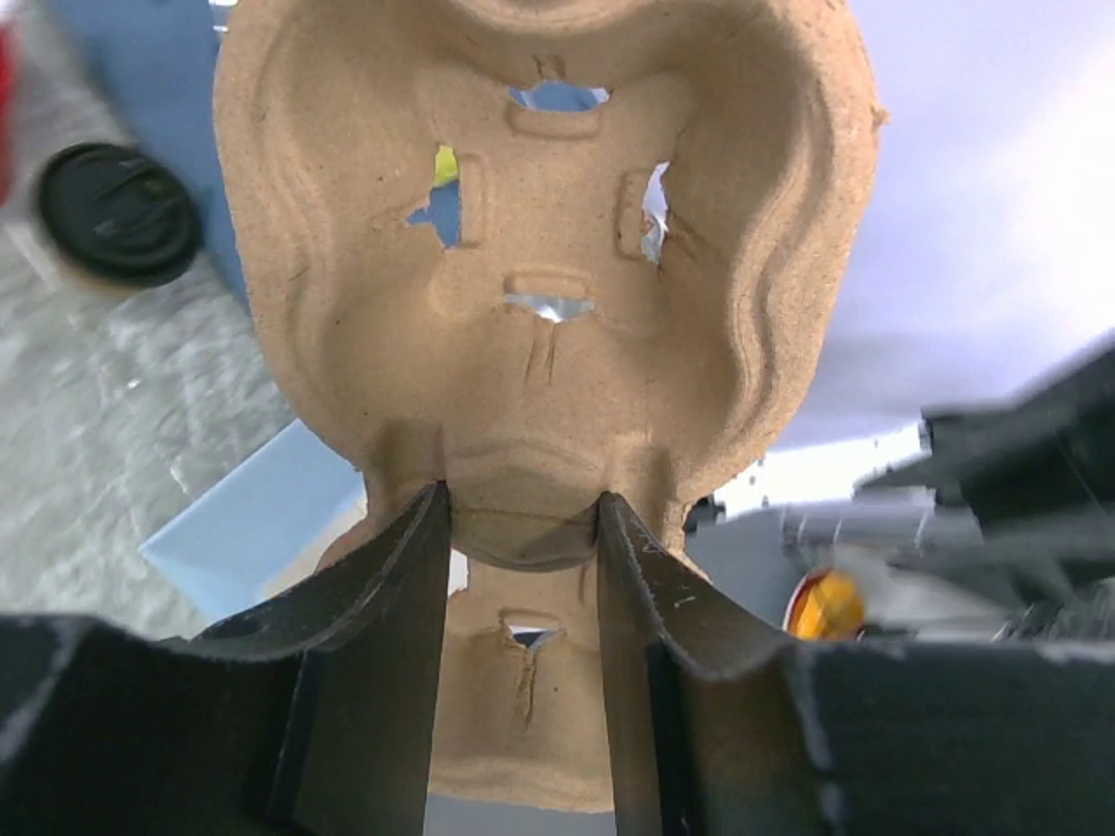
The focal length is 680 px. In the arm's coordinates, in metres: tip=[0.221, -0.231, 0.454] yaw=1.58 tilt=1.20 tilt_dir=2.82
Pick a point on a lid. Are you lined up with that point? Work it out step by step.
Lid: at (117, 213)
Going straight down, the gripper lands at: (528, 503)
Offset right in the image ≈ -0.061 m
Offset up in the image ≈ 0.188 m
Image right, in the arm's axes = (cos(yaw), sin(yaw)) = (cos(1.58), sin(1.58)) = (-0.009, 1.000)
Image up, in the arm's axes = (-sin(yaw), cos(yaw)) = (-1.000, -0.009)
Move = offset right × image right + offset up × image up = -0.061 × (-0.009, 1.000) + 0.188 × (-1.000, -0.009) = (-0.187, -0.063) m
Target = tip + move = (0.221, -0.231) + (-0.187, -0.063) = (0.034, -0.294) m
Length of the move = √((-0.187)² + (-0.063)²) = 0.197 m
Lined up (within 0.02 m)? 0.197 ≥ 0.02, so no
